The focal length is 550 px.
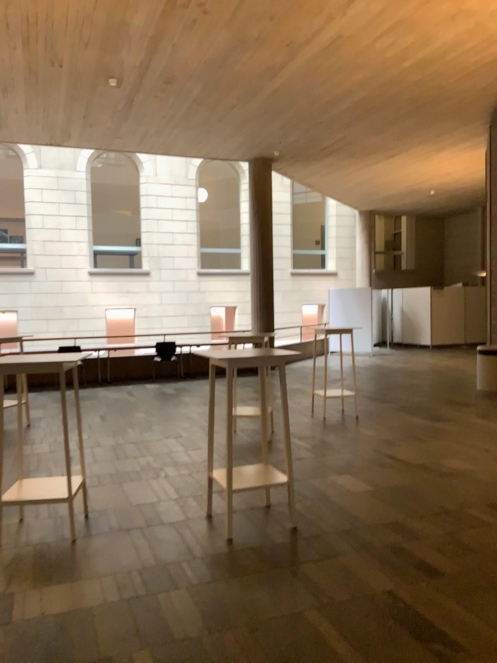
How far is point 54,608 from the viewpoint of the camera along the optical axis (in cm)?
274

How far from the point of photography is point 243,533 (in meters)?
3.58

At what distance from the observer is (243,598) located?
2.80 m

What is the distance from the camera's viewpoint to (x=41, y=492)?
11.9 ft

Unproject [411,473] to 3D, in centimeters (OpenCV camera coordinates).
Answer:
(139, 124, 473)

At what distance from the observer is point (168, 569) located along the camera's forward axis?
3.12 metres

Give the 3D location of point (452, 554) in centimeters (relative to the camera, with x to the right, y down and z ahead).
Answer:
(121, 134, 329)

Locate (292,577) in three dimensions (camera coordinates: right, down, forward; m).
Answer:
(0.23, 1.35, 3.00)

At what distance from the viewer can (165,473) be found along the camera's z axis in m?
4.84

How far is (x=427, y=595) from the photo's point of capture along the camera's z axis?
9.23ft

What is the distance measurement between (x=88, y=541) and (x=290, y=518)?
53.0 inches

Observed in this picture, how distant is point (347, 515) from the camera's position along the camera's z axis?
12.7 feet

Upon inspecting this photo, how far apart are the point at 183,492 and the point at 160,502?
266 millimetres

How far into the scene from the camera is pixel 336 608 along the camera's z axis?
8.83ft
